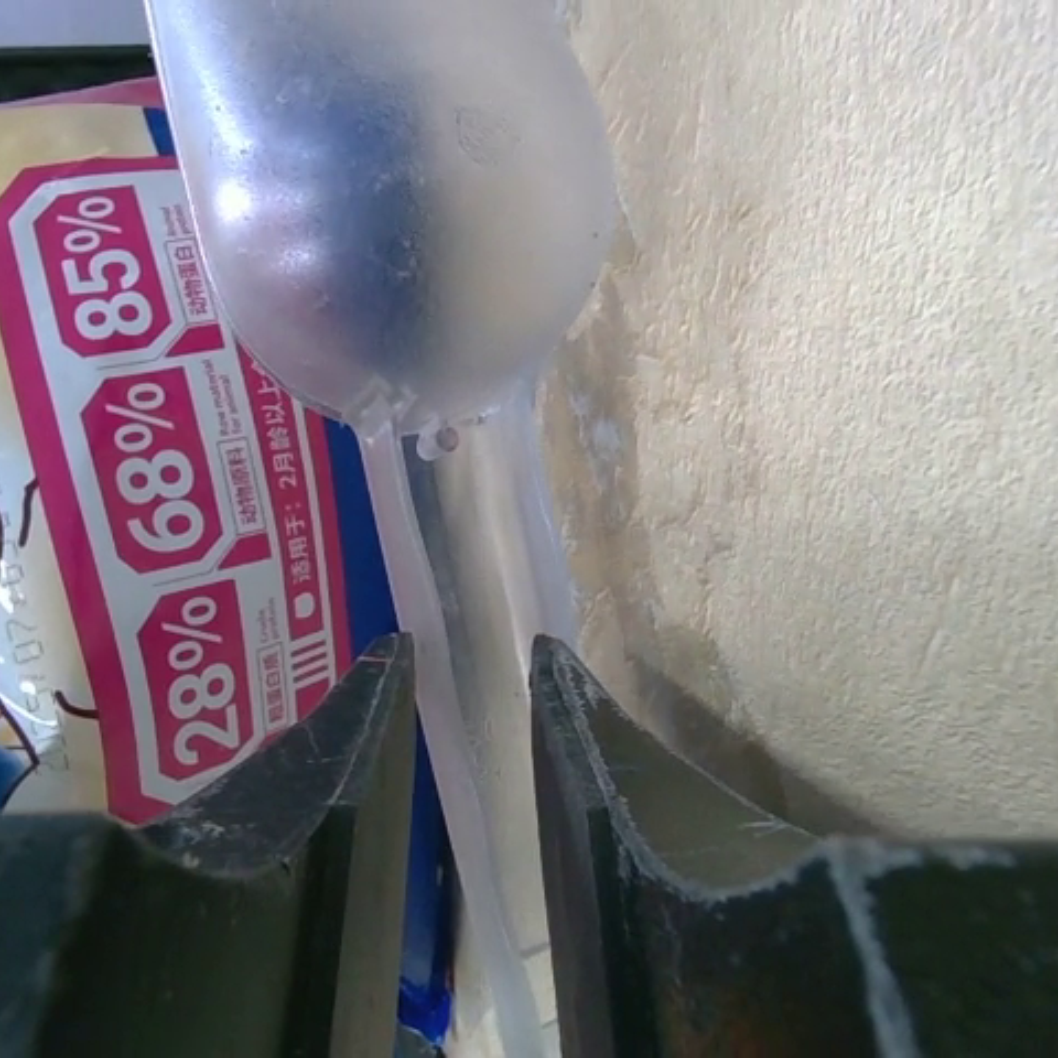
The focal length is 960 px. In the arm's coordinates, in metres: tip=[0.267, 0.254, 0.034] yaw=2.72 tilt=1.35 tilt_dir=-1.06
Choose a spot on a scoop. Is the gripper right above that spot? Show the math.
Scoop: at (391, 137)
Spot straight below the gripper: (630, 694)
Error right in the image ≈ 0.015 m (measured in the arm's xy plane; from this camera angle, the point appears left of the landing spot)
Error up in the image ≈ 0.080 m
Image right, in the arm's axes = (cos(yaw), sin(yaw)) = (cos(2.72), sin(2.72)) = (-0.912, 0.409)
Image up, in the arm's axes = (-sin(yaw), cos(yaw)) = (-0.409, -0.912)
Move = error right × image right + error up × image up = 0.015 × (-0.912, 0.409) + 0.080 × (-0.409, -0.912) = (-0.046, -0.067) m
New position = tip + move = (0.267, 0.254) + (-0.046, -0.067) = (0.221, 0.187) m
Distance to move = √((-0.046)² + (-0.067)²) = 0.081 m
Lined up (within 0.02 m)? 0.081 ≥ 0.02, so no
